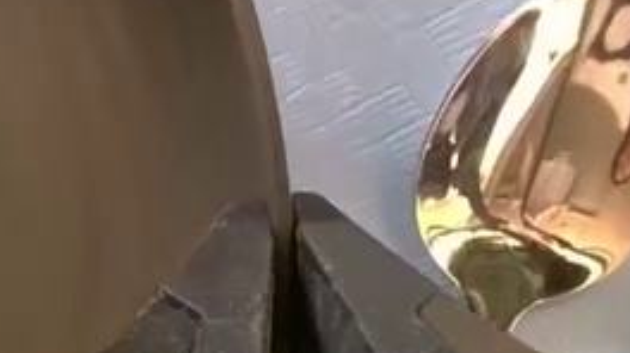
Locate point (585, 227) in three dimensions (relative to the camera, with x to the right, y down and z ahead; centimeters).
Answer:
(4.9, 0.9, 15.1)

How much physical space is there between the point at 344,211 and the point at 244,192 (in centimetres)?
4.2

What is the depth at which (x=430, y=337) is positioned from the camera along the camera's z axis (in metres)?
0.070

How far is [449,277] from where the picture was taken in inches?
6.15

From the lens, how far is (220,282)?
78mm

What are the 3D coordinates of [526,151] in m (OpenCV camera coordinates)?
(0.038, -0.005, 0.149)

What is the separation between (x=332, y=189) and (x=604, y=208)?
49 mm

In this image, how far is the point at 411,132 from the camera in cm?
15.3

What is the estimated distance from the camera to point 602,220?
0.495ft

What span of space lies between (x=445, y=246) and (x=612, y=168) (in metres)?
0.033

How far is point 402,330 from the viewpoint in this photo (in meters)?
0.071

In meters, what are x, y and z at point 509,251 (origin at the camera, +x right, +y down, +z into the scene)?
(0.035, 0.014, 0.153)

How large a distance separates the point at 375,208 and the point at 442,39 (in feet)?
0.115

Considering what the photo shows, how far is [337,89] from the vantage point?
152 millimetres

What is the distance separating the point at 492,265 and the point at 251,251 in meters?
0.079

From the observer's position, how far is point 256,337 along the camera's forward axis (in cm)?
6.9

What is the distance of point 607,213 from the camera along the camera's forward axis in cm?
15.1
